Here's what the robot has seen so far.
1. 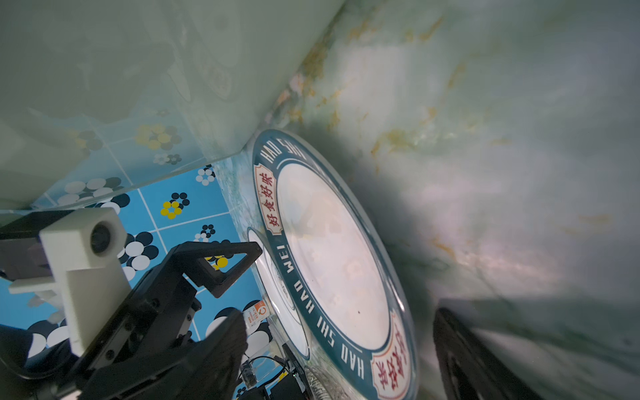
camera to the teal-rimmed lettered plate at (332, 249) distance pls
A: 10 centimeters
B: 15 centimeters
B: 15 centimeters
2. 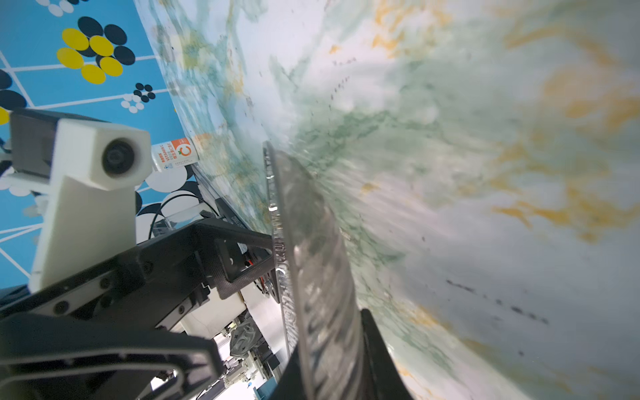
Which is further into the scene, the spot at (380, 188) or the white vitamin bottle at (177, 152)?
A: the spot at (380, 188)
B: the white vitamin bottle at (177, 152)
B: the white vitamin bottle at (177, 152)
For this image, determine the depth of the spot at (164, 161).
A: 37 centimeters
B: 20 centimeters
A: 37 centimeters
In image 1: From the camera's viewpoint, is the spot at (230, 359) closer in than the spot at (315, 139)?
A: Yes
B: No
A: Yes
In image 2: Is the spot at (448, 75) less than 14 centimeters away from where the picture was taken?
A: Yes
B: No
A: Yes
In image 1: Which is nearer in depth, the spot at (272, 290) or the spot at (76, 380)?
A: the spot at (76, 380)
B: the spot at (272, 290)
A: the spot at (76, 380)
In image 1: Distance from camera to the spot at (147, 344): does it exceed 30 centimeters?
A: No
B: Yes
A: No
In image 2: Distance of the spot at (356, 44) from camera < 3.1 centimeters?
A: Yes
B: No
B: No
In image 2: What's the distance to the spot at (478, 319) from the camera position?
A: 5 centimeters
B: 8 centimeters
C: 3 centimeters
B: 8 centimeters
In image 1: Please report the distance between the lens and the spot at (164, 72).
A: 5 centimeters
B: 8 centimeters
B: 8 centimeters
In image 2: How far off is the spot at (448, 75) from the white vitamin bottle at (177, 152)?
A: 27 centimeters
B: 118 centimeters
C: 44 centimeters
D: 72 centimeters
C: 44 centimeters
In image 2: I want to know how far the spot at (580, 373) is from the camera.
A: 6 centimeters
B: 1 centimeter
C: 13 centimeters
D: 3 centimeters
A: 6 centimeters
